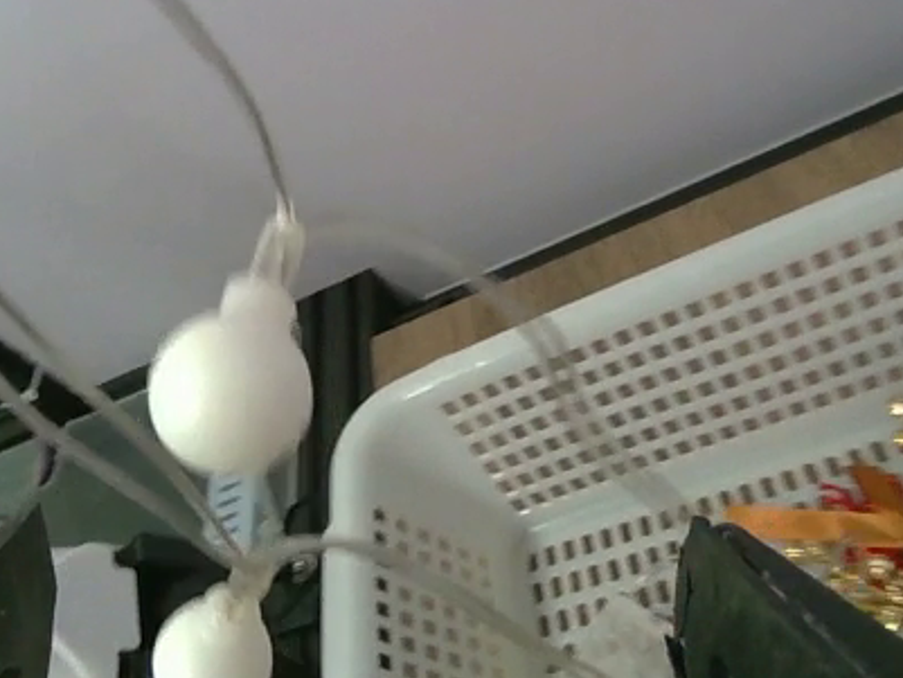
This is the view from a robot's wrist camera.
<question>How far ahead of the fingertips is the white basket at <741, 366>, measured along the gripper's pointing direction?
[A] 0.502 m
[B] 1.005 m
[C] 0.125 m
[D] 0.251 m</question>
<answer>D</answer>
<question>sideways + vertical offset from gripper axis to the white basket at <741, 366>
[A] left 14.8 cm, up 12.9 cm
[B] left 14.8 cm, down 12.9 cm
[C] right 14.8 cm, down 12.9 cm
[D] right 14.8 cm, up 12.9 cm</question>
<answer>C</answer>
